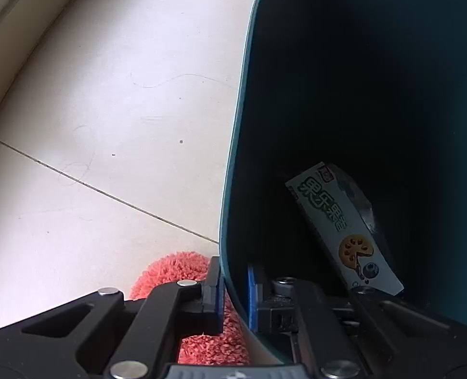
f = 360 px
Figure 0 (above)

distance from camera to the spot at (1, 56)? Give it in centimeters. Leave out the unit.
41.2
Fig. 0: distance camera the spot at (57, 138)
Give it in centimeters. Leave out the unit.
40.3
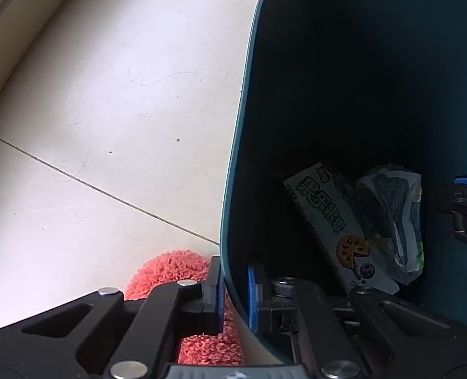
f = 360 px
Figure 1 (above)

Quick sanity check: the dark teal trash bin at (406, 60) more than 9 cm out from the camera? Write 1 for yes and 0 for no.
1
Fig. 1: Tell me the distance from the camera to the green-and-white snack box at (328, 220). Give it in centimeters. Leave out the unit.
32.0
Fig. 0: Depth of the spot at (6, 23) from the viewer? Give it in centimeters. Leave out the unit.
40.5
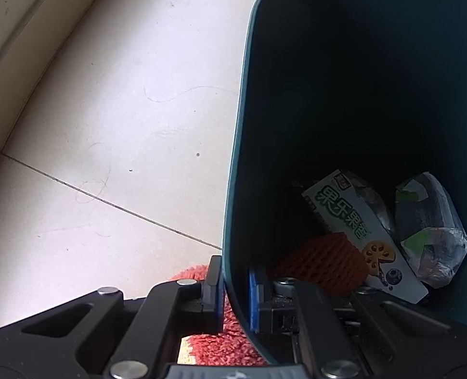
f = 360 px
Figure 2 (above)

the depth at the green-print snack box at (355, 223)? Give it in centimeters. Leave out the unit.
28.6
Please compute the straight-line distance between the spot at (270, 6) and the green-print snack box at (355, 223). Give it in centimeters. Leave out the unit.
19.4
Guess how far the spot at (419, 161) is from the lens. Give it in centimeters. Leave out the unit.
29.8
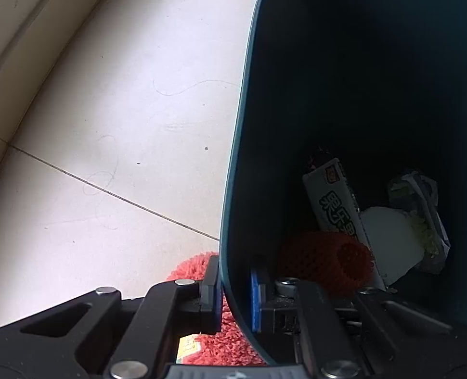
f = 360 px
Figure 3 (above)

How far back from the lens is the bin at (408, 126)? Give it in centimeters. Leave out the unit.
27.4
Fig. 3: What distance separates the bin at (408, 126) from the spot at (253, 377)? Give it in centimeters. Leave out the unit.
27.0
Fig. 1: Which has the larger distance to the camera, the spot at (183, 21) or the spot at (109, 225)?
spot at (183, 21)
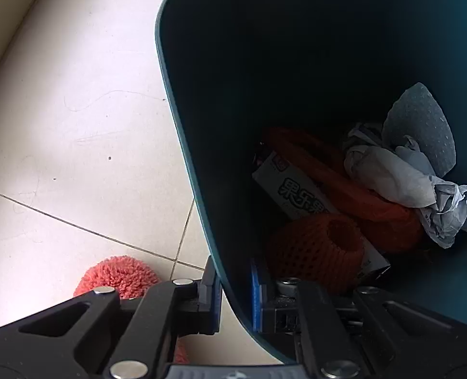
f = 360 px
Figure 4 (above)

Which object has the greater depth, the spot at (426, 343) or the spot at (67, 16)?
spot at (67, 16)
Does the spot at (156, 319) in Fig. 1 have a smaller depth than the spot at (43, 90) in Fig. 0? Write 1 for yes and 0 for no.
1
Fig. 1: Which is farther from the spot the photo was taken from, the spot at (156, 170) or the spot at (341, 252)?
spot at (156, 170)
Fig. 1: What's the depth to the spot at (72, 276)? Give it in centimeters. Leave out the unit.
34.9
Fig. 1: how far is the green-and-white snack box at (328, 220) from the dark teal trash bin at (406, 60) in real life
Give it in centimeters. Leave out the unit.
15.9
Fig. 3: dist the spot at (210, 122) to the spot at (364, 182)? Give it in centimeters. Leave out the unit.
18.4
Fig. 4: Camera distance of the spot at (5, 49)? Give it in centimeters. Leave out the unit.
45.1
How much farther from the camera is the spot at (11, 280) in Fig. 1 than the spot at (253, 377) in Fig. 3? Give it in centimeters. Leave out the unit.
28.4
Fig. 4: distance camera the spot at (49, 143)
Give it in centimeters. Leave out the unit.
39.8
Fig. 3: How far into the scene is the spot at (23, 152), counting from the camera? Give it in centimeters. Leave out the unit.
43.3
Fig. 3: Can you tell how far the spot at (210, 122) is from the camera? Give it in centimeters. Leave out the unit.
40.8
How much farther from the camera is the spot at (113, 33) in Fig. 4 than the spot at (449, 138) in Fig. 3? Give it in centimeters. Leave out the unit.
17.4
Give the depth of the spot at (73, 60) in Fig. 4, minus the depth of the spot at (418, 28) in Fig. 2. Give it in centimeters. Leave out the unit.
24.8
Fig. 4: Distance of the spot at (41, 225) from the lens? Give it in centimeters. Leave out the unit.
37.0
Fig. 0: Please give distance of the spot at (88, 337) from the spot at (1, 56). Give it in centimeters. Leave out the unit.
50.7
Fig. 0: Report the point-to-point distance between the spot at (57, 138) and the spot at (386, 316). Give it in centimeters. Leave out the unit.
42.1
